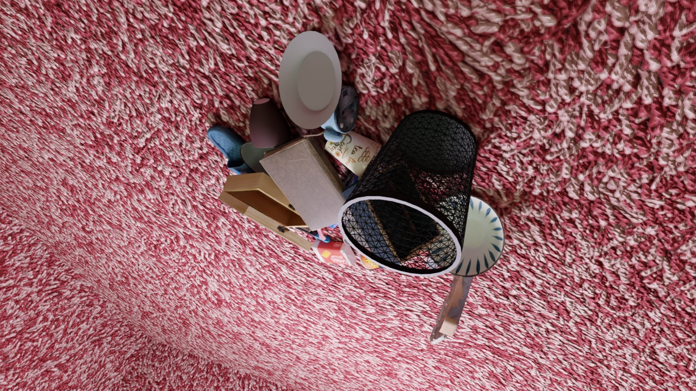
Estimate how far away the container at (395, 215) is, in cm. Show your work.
Edges: (403, 160), (403, 272)
Real size parallel to the image plane: about 23.2 cm
Apparent size = 272 - 160 = 112 px
Focal length: about 500 px
Depth = focal length * real size / apparent size = 500 * 23.2 / 112 = 103.6 cm
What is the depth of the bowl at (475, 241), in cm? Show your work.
Edges: (481, 200), (461, 276)
Real size parallel to the image plane: about 17.1 cm
Apparent size = sqrt((481 - 461)^2 + (276 - 200)^2) = 79 px
Depth = focal length * real size / apparent size = 500 * 17.1 / 79 = 108.2 cm
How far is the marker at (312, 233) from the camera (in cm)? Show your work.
Edges: (297, 227), (330, 241)
Real size parallel to the image plane: about 10.2 cm
Apparent size = sqrt((330 - 297)^2 + (241 - 227)^2) = 36 px
Depth = focal length * real size / apparent size = 500 * 10.2 / 36 = 141.7 cm
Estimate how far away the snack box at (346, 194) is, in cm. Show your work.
Edges: (354, 173), (329, 227)
Real size parallel to the image plane: about 14.2 cm
Apparent size = sqrt((354 - 329)^2 + (227 - 173)^2) = 60 px
Depth = focal length * real size / apparent size = 500 * 14.2 / 60 = 118.3 cm
